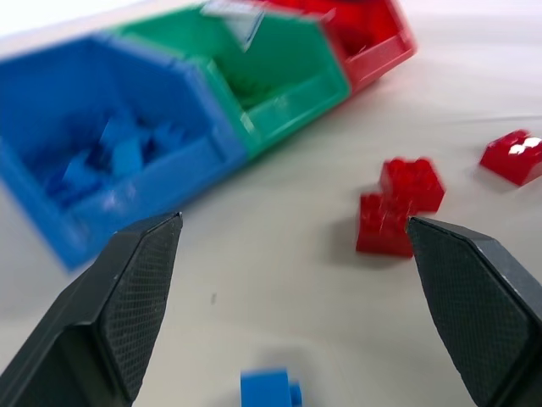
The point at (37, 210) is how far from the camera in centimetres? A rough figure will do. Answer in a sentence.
Looking through the camera, the point at (37, 210) is about 16 centimeters away.

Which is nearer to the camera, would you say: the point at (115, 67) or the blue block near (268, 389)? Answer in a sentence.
Looking at the point at (115, 67) and the blue block near (268, 389), what sits nearer the lens is the blue block near (268, 389).

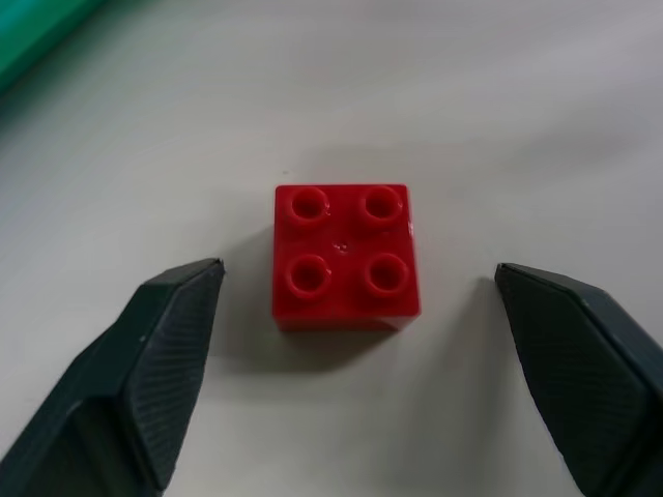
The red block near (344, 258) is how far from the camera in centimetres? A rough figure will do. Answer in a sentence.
Looking through the camera, the red block near (344, 258) is about 9 centimeters away.

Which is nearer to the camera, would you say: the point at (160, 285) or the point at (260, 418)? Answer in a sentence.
Looking at the point at (160, 285) and the point at (260, 418), what sits nearer the lens is the point at (160, 285).

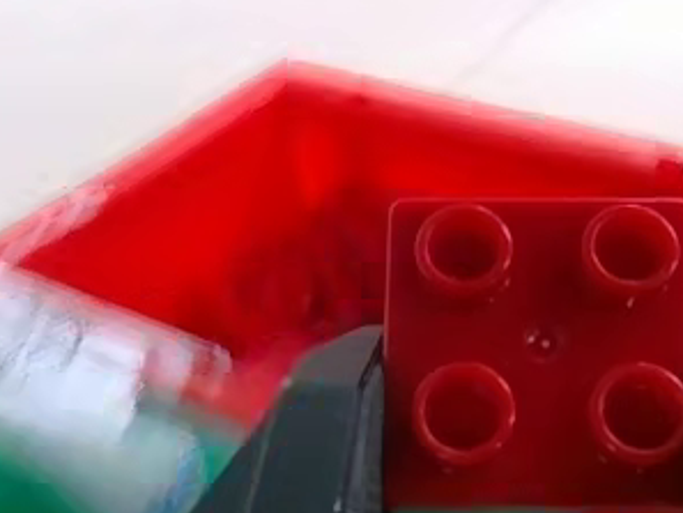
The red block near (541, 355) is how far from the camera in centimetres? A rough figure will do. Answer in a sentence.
Looking through the camera, the red block near (541, 355) is about 9 centimeters away.

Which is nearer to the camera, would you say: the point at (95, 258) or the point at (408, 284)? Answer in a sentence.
Looking at the point at (95, 258) and the point at (408, 284), what sits nearer the lens is the point at (408, 284).

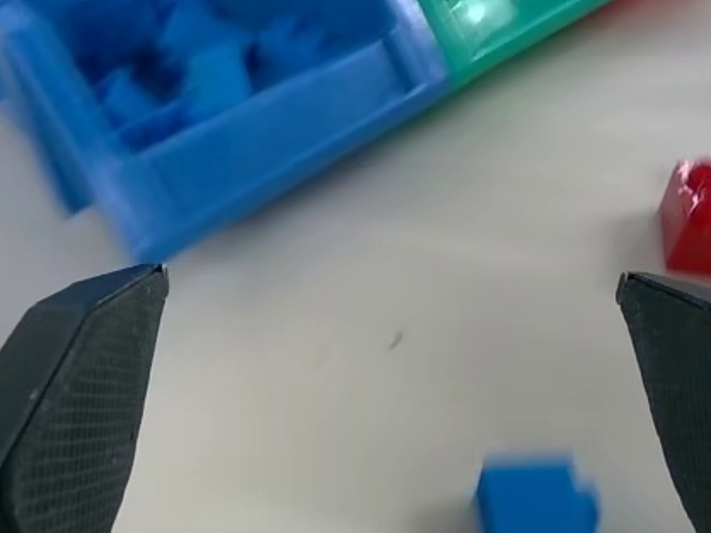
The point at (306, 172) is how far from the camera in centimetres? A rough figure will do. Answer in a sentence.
Looking through the camera, the point at (306, 172) is about 20 centimeters away.

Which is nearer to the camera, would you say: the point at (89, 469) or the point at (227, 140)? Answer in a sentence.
Looking at the point at (89, 469) and the point at (227, 140), what sits nearer the lens is the point at (89, 469).

